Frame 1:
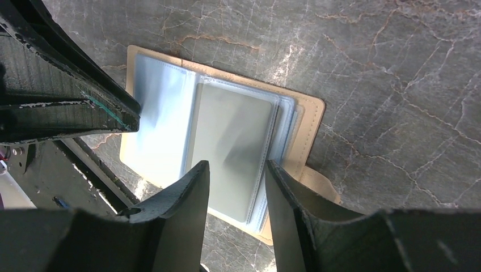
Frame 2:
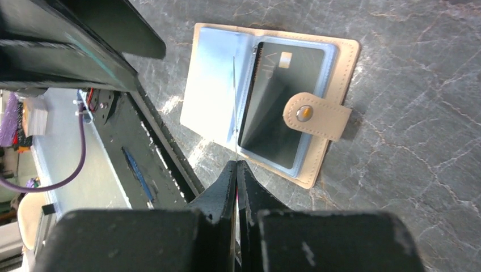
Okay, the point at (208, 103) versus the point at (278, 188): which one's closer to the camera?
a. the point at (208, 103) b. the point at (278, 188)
b.
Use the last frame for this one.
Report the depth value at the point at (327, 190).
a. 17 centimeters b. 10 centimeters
a.
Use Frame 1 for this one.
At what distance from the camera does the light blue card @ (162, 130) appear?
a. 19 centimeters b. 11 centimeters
a.
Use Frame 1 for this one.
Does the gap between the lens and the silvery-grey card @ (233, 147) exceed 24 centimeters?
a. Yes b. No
b.
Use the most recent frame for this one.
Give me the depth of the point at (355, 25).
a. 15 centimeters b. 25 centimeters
a.
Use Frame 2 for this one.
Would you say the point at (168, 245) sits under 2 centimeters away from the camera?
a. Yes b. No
b.
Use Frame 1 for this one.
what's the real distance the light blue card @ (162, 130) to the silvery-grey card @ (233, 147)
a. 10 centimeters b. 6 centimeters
b.
